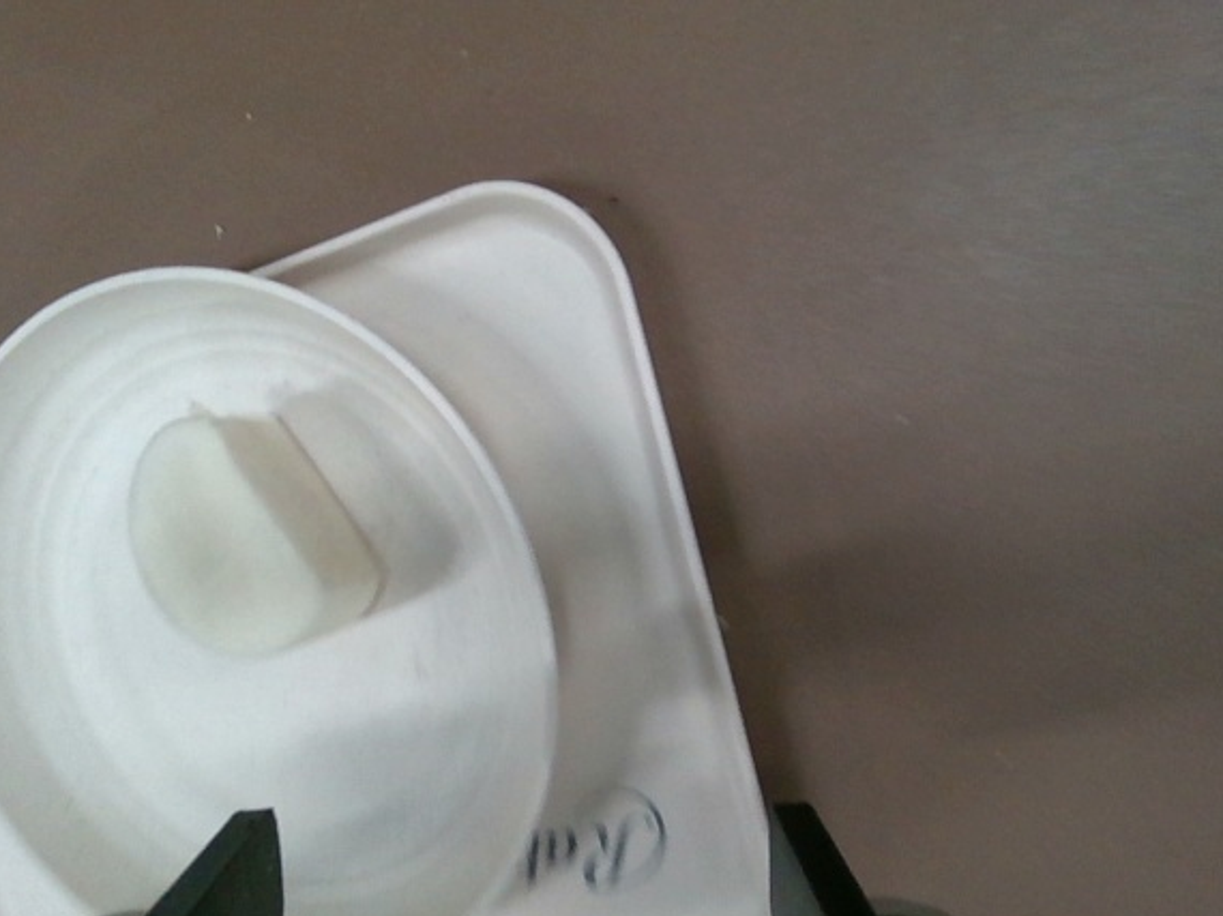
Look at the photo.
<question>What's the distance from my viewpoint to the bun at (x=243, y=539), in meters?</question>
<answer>~0.223 m</answer>
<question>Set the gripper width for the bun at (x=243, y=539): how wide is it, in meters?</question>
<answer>~0.057 m</answer>
